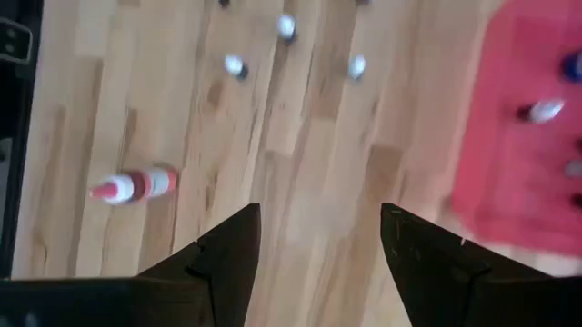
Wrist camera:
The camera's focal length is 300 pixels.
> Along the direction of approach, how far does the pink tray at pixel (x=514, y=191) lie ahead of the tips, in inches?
~8.0 inches
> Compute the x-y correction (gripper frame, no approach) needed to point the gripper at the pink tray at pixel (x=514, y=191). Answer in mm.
236 millimeters right and 89 millimeters down
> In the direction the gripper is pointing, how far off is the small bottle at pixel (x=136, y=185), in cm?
~17.5 centimeters
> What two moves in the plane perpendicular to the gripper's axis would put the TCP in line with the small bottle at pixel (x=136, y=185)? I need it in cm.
17.3 centimeters left and 7.0 centimeters down
